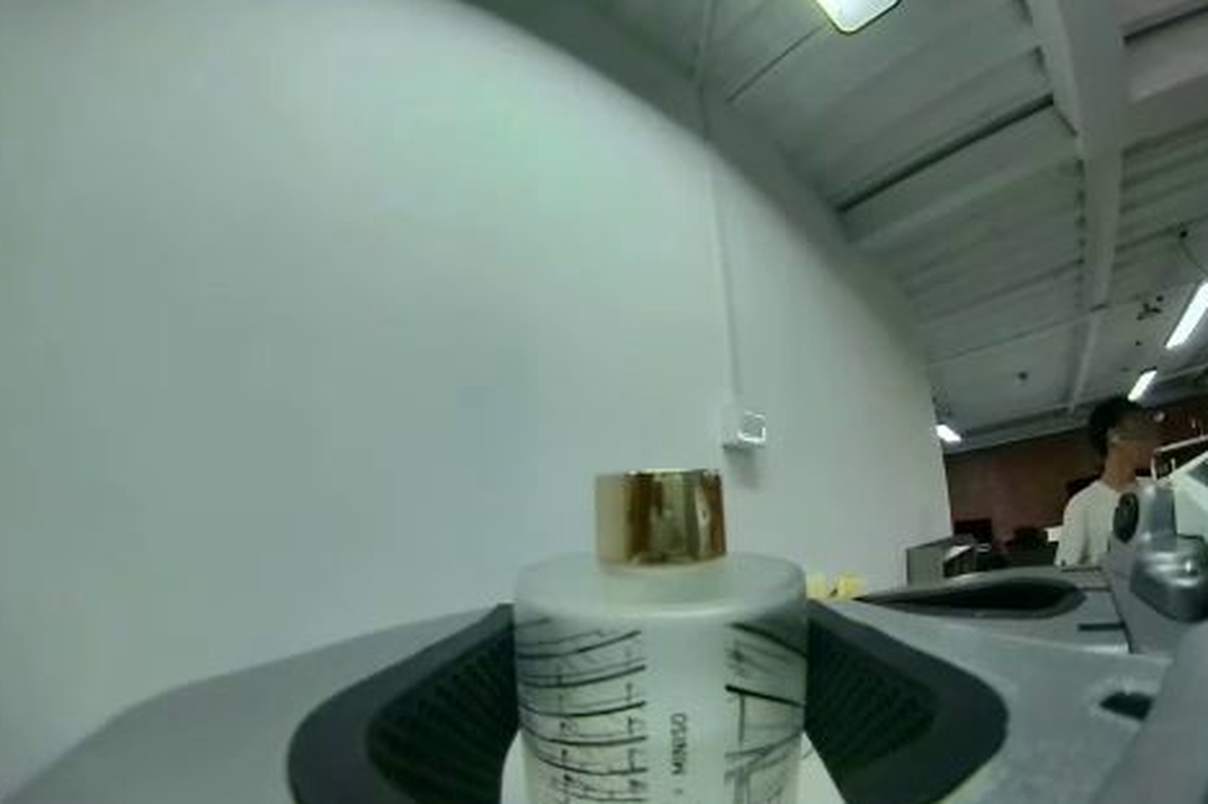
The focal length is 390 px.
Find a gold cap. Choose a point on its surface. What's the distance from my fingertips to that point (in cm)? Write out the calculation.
Where the fingertips would meet: pixel (690, 604), depth ≈ 11.0 cm
Gold cap: pixel (658, 514), depth ≈ 7.7 cm
Ahead = object depth − fingertip depth = 7.7 − 11.0 = -3.3 cm
Right of the fingertips ≈ -0.9 cm
Down from the fingertips ≈ -3.6 cm
Distance = √(ahead² + right² + down²) = √((-3.3)² + (-0.9)² + (-3.6)²) = 5.0 cm
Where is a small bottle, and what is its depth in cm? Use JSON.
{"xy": [658, 761], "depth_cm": 5.9}
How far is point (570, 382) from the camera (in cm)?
54.0
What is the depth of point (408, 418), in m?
0.39
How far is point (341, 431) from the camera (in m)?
0.34
